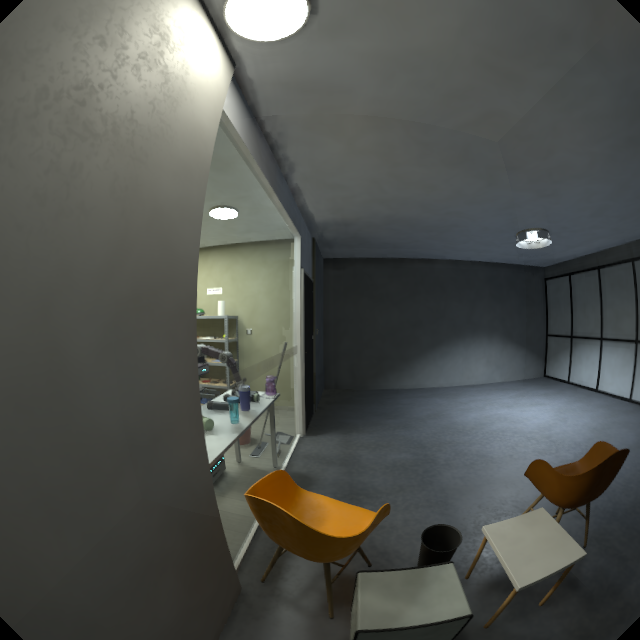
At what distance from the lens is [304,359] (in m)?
3.080

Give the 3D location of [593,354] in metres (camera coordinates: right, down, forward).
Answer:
(5.333, 0.673, 3.095)

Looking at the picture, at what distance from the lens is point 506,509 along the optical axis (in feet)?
4.040

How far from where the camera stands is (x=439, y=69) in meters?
0.813

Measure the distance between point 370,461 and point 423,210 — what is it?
2.826 meters

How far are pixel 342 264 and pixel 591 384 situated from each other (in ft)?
19.239

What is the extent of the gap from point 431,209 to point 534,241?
7.091 feet

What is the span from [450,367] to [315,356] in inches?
119.33

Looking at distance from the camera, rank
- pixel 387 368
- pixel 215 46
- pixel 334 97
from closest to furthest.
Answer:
pixel 215 46 → pixel 334 97 → pixel 387 368

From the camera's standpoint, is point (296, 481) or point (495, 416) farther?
point (495, 416)

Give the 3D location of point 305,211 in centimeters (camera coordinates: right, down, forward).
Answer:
(-17.1, -128.1, 292.3)

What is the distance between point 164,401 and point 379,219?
3169 mm

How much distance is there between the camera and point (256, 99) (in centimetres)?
112.6

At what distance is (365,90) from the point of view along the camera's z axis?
42.06 inches

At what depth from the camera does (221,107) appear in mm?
814

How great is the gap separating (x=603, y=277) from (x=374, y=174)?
4.889 m

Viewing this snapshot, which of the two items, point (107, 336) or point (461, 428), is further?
point (461, 428)

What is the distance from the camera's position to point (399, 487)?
1831 mm

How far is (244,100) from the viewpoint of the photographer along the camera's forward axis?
1.098 m

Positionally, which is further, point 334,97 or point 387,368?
point 387,368

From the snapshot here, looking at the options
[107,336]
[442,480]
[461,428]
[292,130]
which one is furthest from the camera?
[461,428]

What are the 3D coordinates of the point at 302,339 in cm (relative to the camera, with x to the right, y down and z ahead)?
(-20.3, 22.7, 304.4)

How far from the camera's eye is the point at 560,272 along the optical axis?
4.127 m
